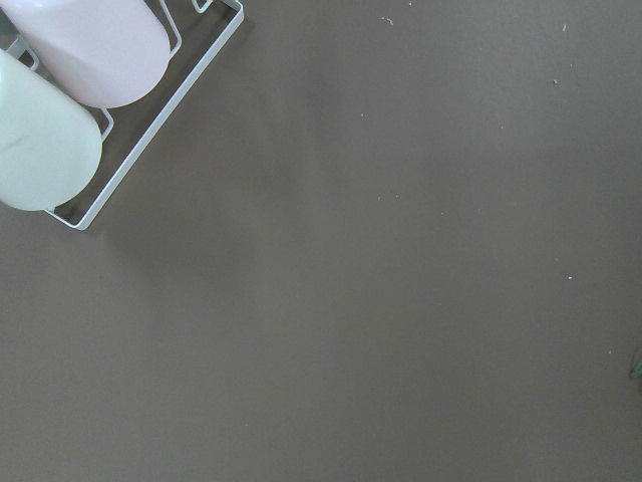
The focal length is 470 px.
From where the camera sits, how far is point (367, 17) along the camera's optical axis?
0.410m

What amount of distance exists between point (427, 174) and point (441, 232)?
0.051 metres

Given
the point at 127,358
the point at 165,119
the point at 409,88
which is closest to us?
the point at 127,358

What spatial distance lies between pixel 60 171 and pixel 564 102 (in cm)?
40.6

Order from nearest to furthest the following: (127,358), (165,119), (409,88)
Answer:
(127,358) < (165,119) < (409,88)

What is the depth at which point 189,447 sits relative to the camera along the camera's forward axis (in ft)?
1.147

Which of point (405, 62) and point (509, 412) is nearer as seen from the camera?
point (509, 412)

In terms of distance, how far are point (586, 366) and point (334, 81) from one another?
0.319 m

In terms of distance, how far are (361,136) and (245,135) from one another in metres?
0.097

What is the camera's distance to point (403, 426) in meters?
0.367

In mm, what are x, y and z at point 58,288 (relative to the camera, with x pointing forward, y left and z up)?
(356, 200, -34)

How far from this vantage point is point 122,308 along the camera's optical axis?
0.358 meters

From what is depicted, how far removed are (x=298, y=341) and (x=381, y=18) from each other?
0.945 feet

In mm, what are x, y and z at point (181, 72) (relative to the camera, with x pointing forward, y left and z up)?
(387, 116, 142)

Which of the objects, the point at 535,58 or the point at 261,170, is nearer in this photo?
the point at 261,170

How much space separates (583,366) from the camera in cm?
38.7

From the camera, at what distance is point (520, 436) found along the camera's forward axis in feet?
1.228

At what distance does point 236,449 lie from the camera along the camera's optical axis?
1.156 feet

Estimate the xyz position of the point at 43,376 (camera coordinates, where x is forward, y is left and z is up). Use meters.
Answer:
(0.346, 0.207, -0.098)

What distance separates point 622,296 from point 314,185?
280 mm

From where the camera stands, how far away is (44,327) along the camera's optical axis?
35.1 cm

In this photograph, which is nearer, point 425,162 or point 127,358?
point 127,358

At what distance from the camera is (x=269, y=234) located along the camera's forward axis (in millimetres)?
377
